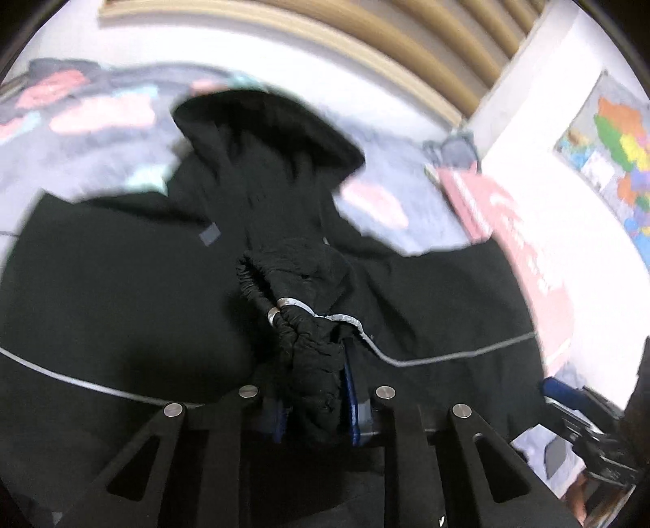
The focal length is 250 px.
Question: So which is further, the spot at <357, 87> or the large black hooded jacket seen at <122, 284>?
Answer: spot at <357, 87>

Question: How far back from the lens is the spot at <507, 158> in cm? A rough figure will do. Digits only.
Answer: 67

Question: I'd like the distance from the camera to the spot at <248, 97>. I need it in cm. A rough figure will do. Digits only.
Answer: 26

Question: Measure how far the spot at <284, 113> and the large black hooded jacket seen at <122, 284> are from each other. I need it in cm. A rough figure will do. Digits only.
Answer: 29

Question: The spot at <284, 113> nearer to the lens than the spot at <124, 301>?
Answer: No

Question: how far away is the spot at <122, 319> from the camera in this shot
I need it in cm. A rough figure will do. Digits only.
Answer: 13

